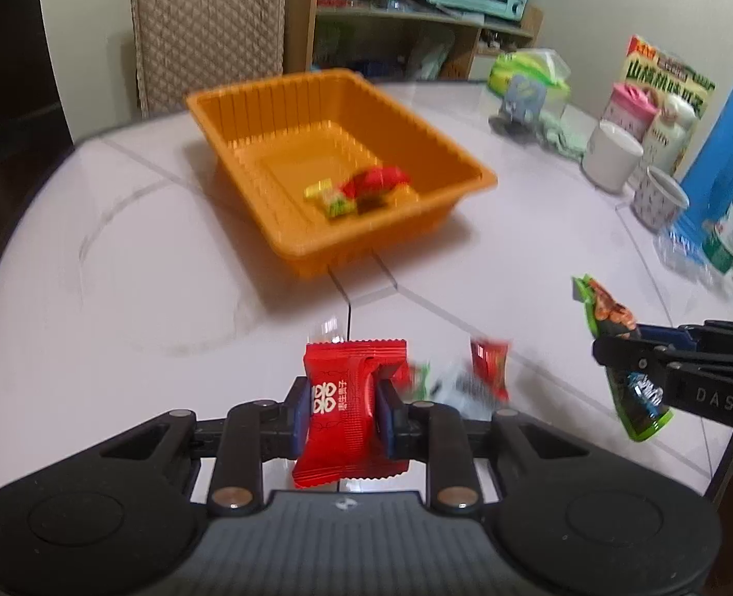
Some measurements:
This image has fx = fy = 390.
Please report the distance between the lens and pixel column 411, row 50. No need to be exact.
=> Roughly 1271 millimetres
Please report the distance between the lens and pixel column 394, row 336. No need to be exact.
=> Roughly 293 millimetres
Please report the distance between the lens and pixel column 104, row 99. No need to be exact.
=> Roughly 964 millimetres
